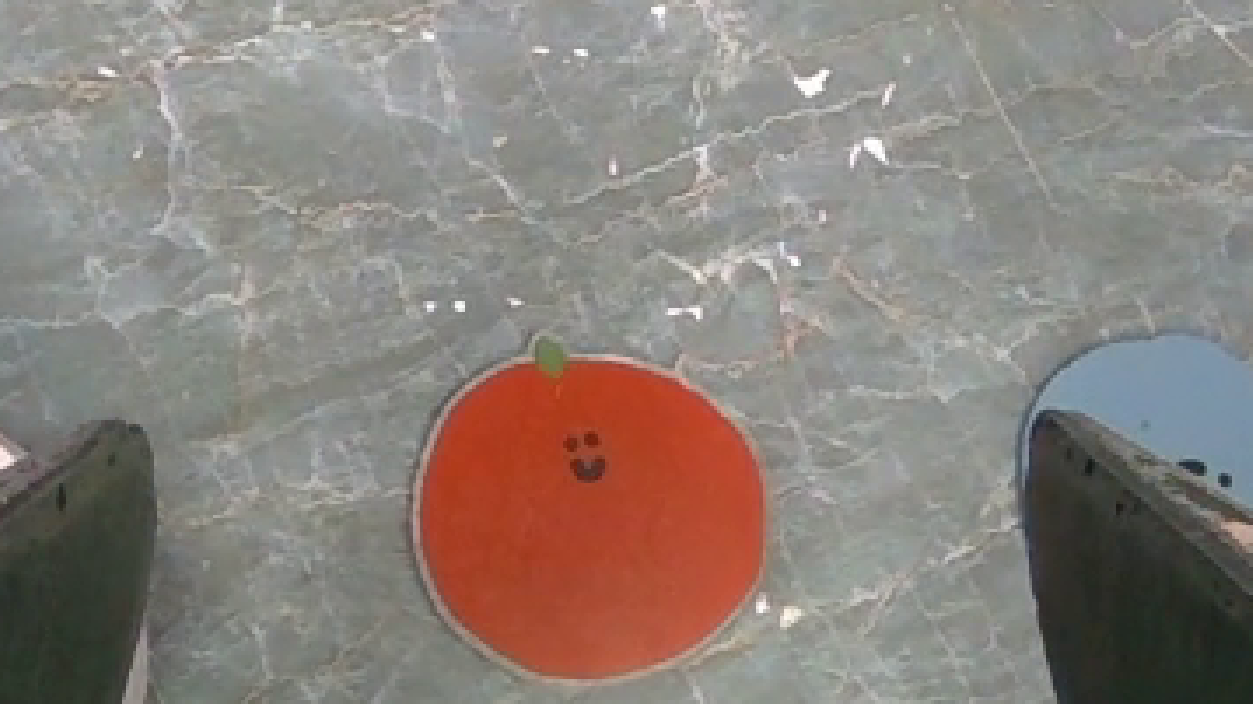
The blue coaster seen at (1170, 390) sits 0.41 m from the camera.
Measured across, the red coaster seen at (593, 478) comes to 0.09 m.
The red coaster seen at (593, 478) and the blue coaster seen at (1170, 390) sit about 0.17 m from each other.
